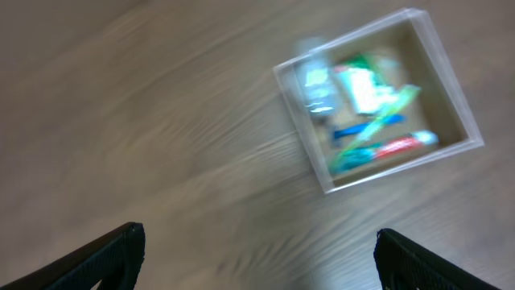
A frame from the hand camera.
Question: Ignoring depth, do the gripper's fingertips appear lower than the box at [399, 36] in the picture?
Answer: Yes.

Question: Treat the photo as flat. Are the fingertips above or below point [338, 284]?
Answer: In the photo, the fingertips are above point [338, 284].

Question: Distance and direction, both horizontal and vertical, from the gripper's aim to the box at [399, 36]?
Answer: 0.209m to the right and 0.048m up, then it's aligned.

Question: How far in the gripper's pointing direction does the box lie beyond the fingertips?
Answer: About 0.345m along the axis.

